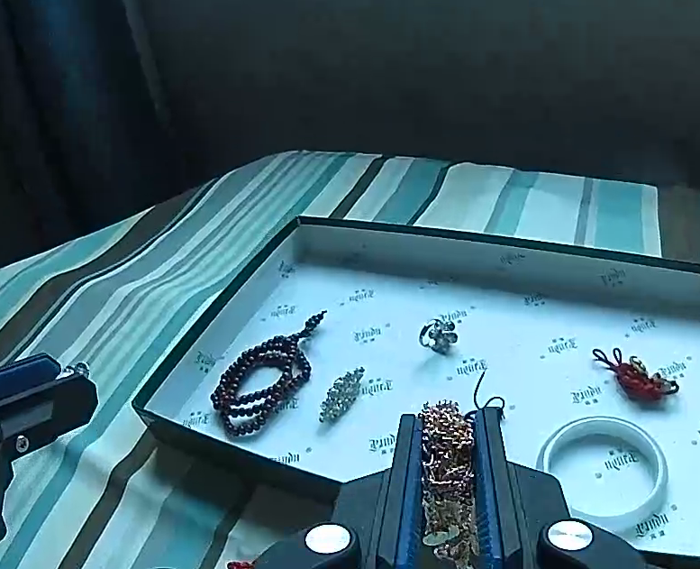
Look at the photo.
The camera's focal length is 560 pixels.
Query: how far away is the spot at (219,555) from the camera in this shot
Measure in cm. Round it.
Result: 26 centimeters, roughly.
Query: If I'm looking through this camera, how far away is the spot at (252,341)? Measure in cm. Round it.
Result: The camera is 39 centimeters from the spot at (252,341).
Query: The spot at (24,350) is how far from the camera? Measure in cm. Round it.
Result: Around 44 centimeters.
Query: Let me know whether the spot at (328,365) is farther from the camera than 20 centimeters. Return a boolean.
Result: True
